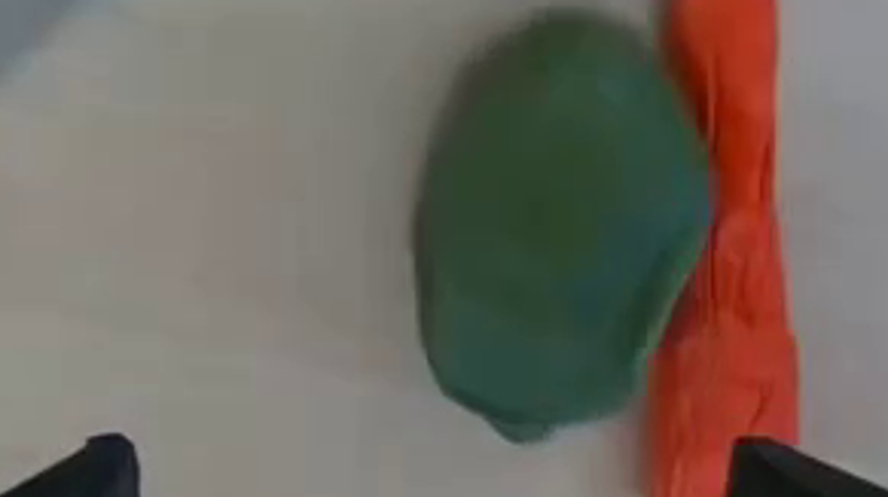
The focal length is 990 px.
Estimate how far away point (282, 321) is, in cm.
20.3
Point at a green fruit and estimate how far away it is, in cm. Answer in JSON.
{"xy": [569, 187], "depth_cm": 14.7}
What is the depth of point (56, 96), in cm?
18.9
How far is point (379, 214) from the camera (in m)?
0.193
